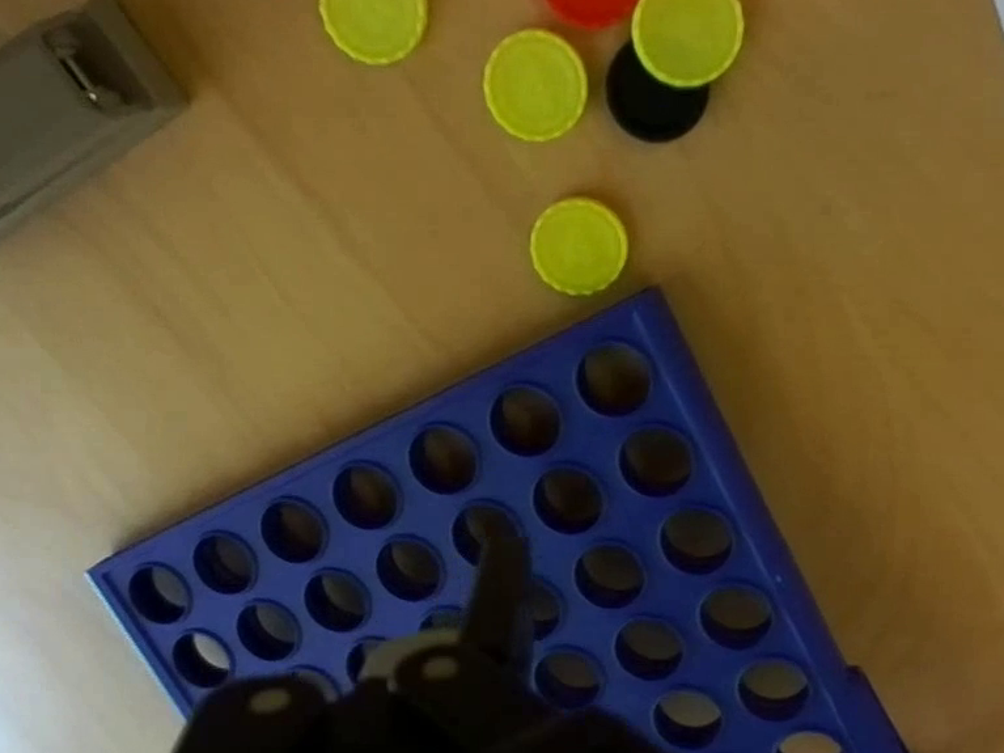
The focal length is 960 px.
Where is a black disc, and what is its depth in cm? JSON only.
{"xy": [648, 105], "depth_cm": 29.1}
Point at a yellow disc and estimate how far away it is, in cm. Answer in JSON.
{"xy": [577, 245], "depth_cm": 31.3}
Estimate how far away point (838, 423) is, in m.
0.333
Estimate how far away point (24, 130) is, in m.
0.288
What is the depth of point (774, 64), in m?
0.287
